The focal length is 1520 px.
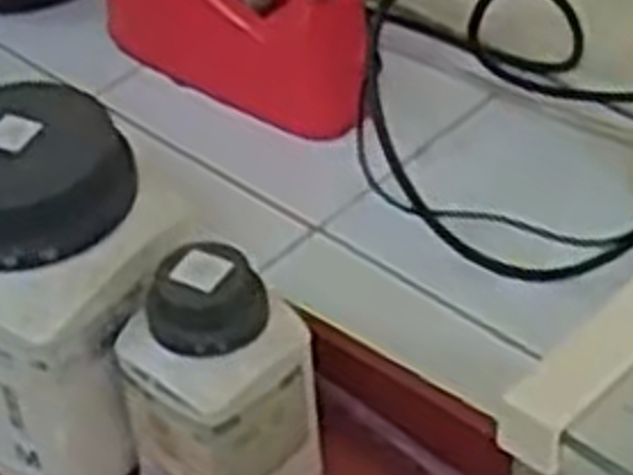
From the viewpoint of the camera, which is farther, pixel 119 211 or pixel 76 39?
pixel 76 39

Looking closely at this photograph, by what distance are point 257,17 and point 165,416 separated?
0.370 meters

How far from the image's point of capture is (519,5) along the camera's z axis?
98.7 cm

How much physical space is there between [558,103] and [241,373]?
0.396m

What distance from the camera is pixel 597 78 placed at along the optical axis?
0.961 meters

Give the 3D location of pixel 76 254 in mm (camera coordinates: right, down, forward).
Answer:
(-105, 8, 663)

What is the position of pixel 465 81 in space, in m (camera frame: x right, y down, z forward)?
(0.095, -0.100, 0.969)

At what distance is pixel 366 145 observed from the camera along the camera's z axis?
0.914 metres

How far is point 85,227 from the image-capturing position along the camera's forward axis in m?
0.665

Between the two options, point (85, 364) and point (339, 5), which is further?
point (339, 5)

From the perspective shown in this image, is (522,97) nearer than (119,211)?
No

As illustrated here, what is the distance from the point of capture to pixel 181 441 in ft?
2.195

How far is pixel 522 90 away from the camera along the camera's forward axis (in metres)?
0.971

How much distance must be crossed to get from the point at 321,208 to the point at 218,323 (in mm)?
285

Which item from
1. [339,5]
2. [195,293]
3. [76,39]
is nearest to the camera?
[195,293]

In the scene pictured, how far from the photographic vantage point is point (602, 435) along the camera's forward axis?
64.9 centimetres

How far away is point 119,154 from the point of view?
0.681 m

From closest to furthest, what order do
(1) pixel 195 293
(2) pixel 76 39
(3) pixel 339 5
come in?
(1) pixel 195 293
(3) pixel 339 5
(2) pixel 76 39

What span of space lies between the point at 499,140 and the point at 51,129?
360mm

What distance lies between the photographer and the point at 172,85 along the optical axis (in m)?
0.998

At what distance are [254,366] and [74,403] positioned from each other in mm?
98

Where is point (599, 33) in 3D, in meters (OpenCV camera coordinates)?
(0.177, -0.128, 0.949)

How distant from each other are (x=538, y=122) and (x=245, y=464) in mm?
380
